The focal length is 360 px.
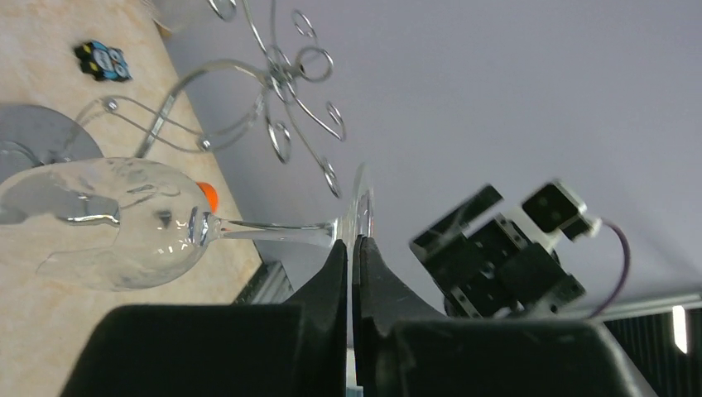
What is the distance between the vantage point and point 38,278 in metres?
0.385

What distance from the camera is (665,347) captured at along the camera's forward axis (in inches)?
126.39

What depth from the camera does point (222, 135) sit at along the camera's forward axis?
794mm

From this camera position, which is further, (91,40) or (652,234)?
(652,234)

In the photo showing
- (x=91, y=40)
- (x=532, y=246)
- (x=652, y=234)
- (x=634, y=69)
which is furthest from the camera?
(x=652, y=234)

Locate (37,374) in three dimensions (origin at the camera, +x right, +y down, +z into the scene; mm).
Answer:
(-327, 180, 363)

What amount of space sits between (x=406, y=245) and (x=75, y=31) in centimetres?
70.7

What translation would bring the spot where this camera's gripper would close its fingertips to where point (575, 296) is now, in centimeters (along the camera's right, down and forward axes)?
(19.0, 6.6, 15.8)

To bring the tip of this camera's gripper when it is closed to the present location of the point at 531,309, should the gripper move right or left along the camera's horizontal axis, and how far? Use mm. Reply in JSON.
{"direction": "right", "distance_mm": 148}

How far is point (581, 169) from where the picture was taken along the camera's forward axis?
2.355 feet

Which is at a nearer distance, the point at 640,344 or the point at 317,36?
the point at 317,36

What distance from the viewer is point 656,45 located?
620 millimetres

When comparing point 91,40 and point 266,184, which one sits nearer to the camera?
point 91,40

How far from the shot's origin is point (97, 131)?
50.0cm

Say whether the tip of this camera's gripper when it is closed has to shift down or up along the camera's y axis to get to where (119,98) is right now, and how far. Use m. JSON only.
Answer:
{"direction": "up", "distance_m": 0.176}

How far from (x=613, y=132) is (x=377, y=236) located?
52.2cm

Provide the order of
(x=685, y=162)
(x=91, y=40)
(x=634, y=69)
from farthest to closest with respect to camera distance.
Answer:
1. (x=685, y=162)
2. (x=634, y=69)
3. (x=91, y=40)

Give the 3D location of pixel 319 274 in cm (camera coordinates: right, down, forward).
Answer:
(-1.1, 2.1, 10.1)

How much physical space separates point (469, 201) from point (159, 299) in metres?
0.468

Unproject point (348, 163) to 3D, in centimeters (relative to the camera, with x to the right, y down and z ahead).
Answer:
(-1.9, -7.8, 79.3)

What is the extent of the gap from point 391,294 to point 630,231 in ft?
2.884

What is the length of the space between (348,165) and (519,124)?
36.1 cm

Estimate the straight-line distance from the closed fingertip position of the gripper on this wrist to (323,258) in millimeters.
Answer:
766

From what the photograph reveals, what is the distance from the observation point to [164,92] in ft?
2.152

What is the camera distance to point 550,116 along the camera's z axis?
690mm

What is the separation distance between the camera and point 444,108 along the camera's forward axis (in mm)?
719

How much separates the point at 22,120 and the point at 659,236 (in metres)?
1.081
